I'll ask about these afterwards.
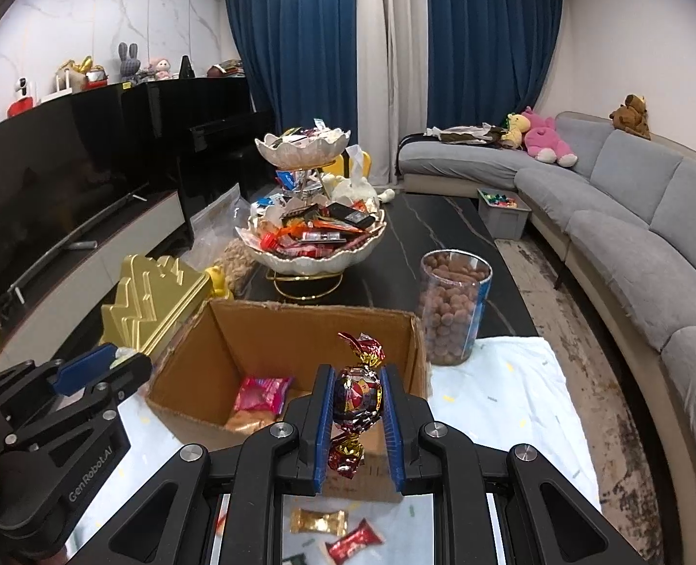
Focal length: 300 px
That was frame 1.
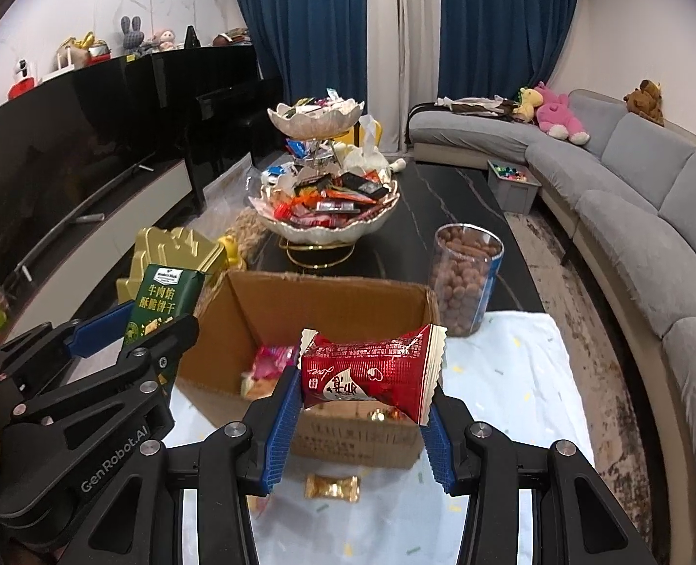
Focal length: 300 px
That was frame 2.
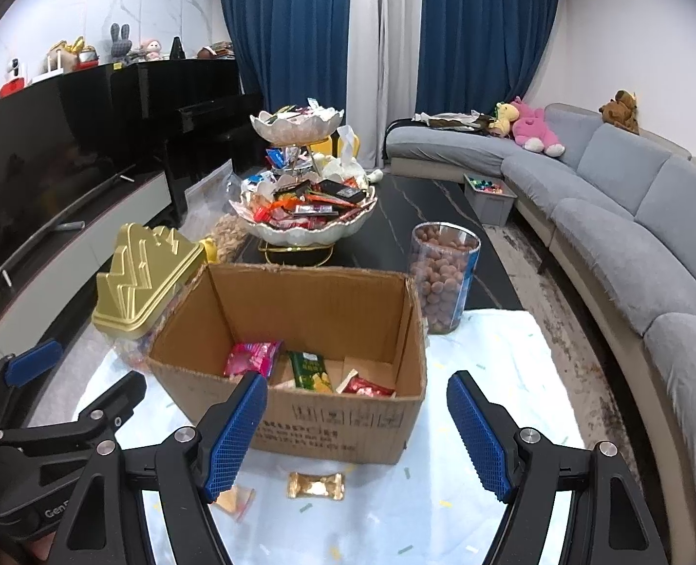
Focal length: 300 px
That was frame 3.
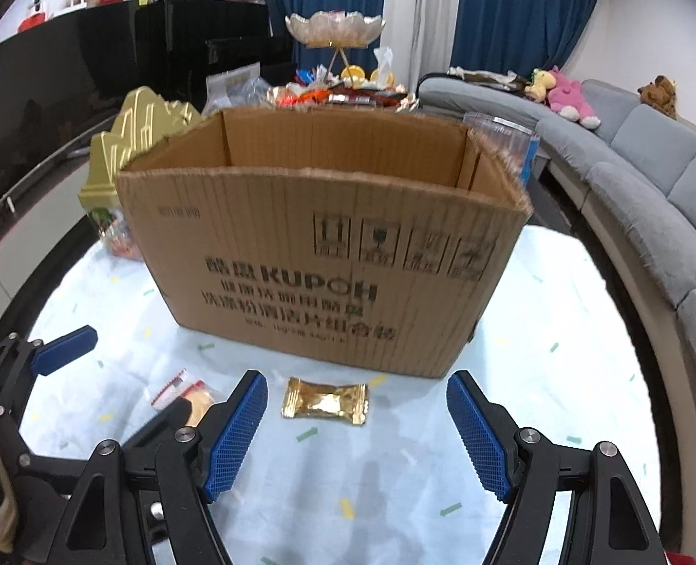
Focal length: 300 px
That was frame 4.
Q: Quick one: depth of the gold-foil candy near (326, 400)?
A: I'd say 0.198 m.
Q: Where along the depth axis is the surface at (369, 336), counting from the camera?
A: 0.187 m from the camera.
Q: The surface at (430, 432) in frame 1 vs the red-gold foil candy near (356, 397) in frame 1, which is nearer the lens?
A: It looks like the surface at (430, 432) in frame 1 is nearer.
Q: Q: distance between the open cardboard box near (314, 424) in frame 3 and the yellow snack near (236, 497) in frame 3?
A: Roughly 0.145 m in a straight line.
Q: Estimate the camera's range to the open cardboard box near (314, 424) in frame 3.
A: Around 0.222 m.
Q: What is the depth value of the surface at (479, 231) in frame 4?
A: 0.118 m, roughly.
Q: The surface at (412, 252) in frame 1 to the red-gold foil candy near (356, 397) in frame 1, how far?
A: Roughly 0.618 m in a straight line.
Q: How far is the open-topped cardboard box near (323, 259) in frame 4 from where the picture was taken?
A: 0.147 m, roughly.
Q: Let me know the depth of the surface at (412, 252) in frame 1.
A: The surface at (412, 252) in frame 1 sits about 0.696 m away.
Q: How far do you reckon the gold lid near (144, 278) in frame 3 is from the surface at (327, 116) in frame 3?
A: Around 0.437 m, point to point.
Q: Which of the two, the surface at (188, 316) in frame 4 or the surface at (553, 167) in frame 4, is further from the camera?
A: Probably the surface at (553, 167) in frame 4.
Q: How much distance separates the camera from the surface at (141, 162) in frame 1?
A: Looks like 1.446 m.
